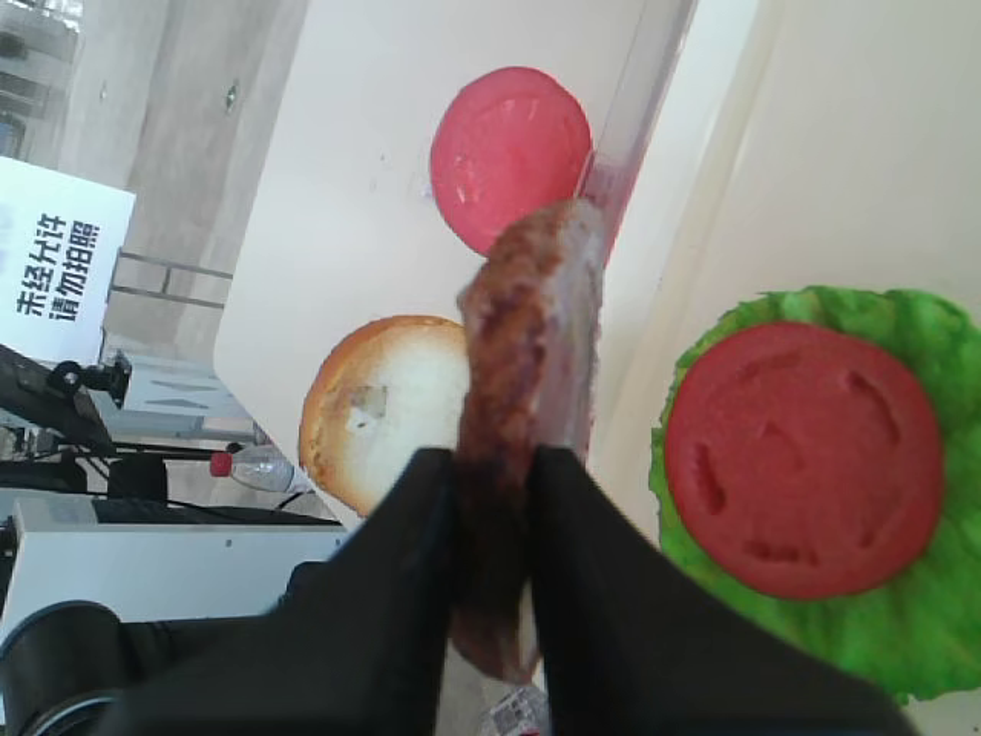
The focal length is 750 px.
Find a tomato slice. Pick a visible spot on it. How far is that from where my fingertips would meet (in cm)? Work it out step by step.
Where the fingertips would meet: at (492, 496), depth ≈ 12.2 cm
Tomato slice: at (805, 445), depth ≈ 21.8 cm
Ahead = object depth − fingertip depth = 21.8 − 12.2 = 9.6 cm
Right of the fingertips ≈ 9.1 cm
Down from the fingertips ≈ 0.4 cm
Total distance = √(ahead² + right² + down²) = √(9.6² + 9.1² + 0.4²) = 13.2 cm
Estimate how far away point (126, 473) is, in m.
2.593
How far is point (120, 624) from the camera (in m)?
0.417
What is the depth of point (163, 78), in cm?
459.0
